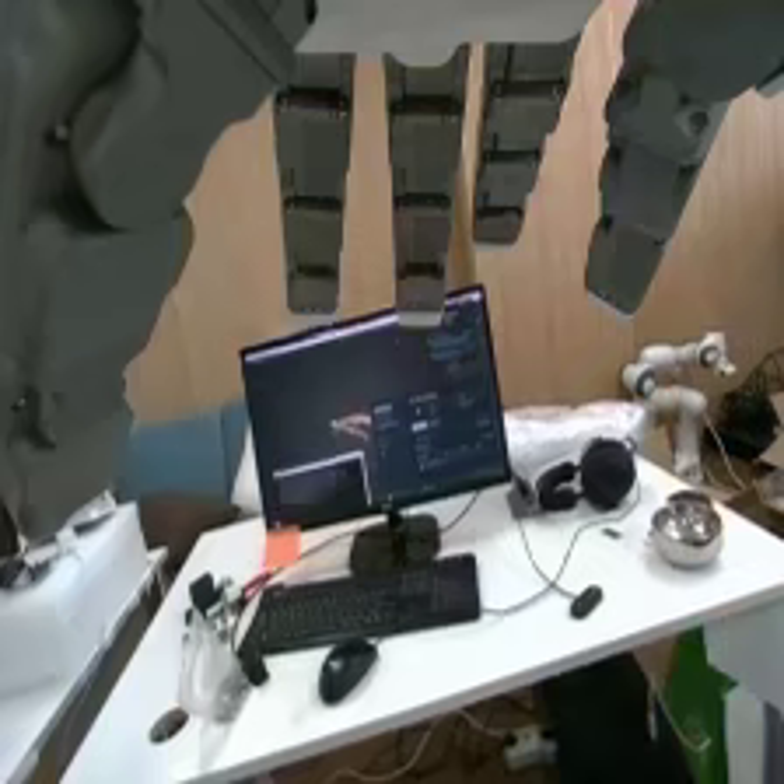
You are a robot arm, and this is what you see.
Relative to the camera, the monitor sits at a depth of 1033mm.
The length of the monitor is about 534mm.
The vector from the headphones at x=607, y=474 to the monitor at x=372, y=414 has a length of 503mm.
